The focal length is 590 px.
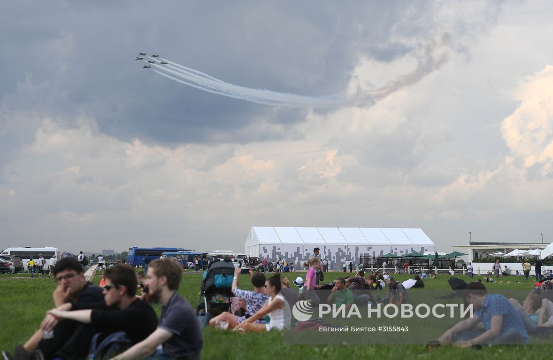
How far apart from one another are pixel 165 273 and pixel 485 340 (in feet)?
13.9

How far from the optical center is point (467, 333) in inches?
314

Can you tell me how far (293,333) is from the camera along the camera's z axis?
9.54 metres

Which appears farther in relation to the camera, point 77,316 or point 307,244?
point 307,244

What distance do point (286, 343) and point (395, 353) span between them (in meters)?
1.75

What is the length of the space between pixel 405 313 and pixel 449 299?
234 centimetres

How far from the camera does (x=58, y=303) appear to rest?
258 inches

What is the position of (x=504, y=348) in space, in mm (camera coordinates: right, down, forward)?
(2919, 2158, 7488)

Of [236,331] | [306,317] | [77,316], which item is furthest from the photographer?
[306,317]

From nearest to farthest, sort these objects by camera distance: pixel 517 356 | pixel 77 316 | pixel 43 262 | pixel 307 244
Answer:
1. pixel 77 316
2. pixel 517 356
3. pixel 43 262
4. pixel 307 244

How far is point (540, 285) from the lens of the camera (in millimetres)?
19411

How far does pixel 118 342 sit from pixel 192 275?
3480 centimetres

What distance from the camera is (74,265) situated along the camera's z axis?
6.41 m

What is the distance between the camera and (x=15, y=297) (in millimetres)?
18741

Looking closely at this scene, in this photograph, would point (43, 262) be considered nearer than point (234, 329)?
No

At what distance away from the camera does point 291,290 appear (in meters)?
11.9

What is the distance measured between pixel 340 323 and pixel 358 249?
4607 centimetres

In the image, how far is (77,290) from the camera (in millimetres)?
6378

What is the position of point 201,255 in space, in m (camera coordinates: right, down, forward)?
(-8.79, 8.87, 68.86)

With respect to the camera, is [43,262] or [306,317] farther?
[43,262]

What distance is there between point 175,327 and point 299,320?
20.9 ft

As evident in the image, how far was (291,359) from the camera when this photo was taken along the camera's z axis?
23.1 ft

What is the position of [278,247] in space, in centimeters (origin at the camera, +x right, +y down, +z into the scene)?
(21, 644, 5619)
